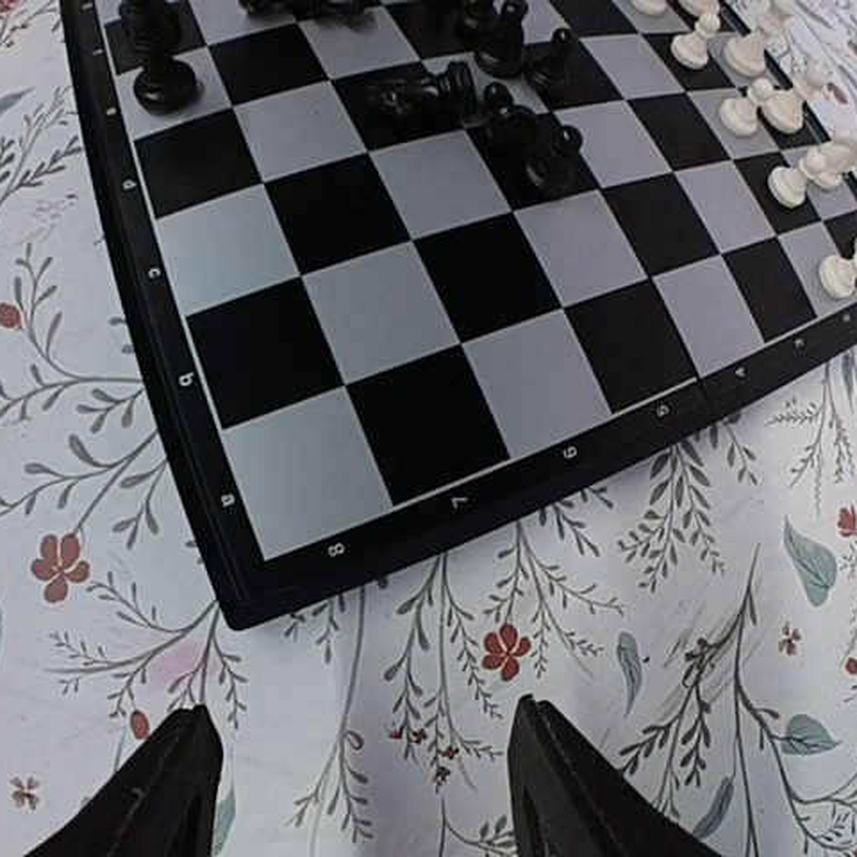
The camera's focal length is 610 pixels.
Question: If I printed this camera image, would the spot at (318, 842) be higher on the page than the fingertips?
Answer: No.

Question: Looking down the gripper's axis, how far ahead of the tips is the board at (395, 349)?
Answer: Still 8.3cm.

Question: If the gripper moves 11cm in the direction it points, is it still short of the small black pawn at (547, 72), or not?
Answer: Yes

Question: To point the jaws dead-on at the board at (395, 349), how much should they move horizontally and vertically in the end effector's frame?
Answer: Move 1.0cm right and 4.0cm up.

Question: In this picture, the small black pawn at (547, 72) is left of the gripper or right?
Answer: Hmm, right.

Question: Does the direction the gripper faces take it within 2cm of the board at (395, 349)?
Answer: No

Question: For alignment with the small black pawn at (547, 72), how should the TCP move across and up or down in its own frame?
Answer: It's 6.3cm right and 11.9cm up.

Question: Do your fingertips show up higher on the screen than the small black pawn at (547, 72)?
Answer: No.

